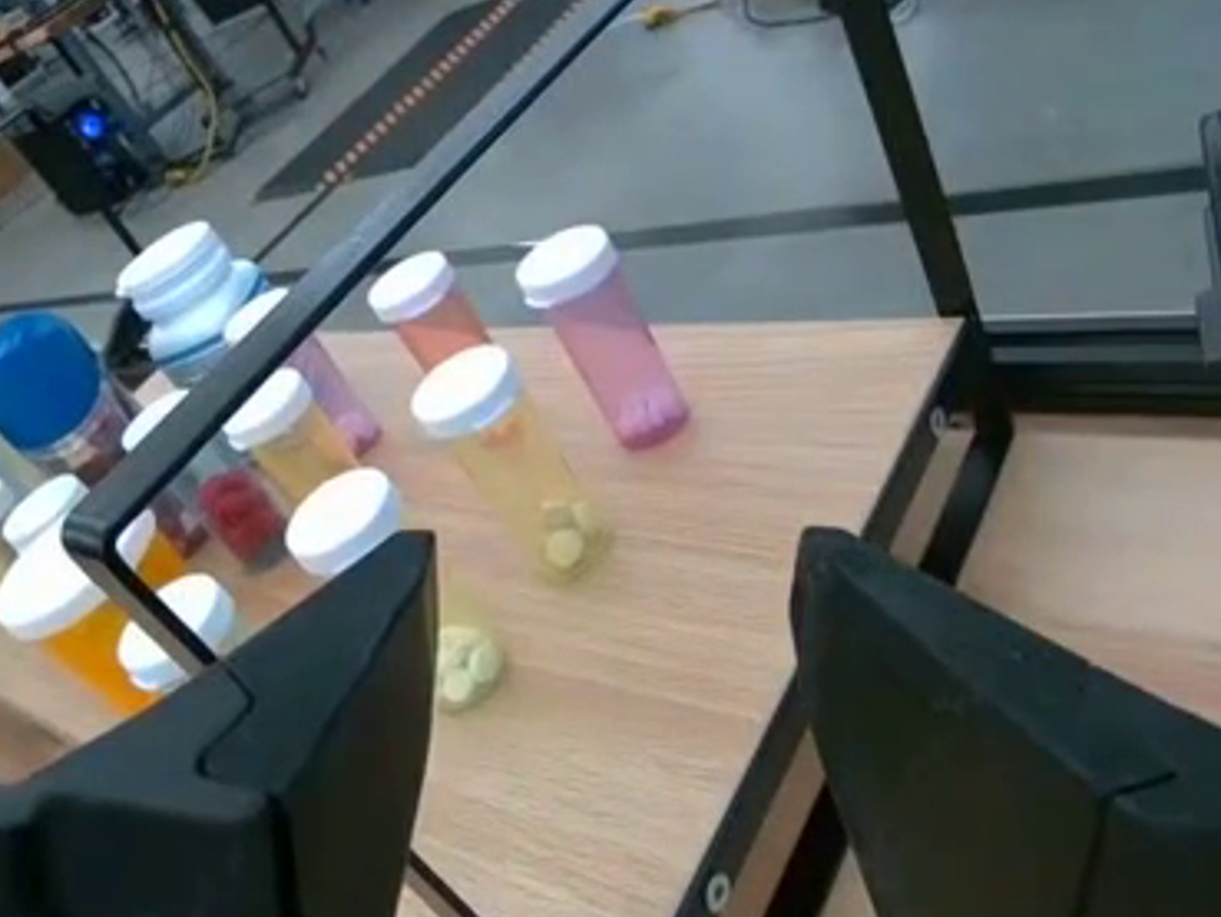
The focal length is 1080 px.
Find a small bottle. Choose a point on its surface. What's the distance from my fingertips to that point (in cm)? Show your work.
Where the fingertips would meet: at (625, 573), depth ~ 10.9 cm
Small bottle: at (567, 273), depth ~ 27.7 cm
Forward = object depth - fingertip depth = 27.7 - 10.9 = 16.8 cm
Right of the fingertips ~ 0.1 cm
Down from the fingertips ~ -4.9 cm
Distance = sqrt(forward**2 + right**2 + down**2) = sqrt(16.8**2 + 0.1**2 + (-4.9)**2) = 17.5 cm
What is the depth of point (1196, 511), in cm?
25.8
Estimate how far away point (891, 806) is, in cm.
8.3
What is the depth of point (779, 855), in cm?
22.7
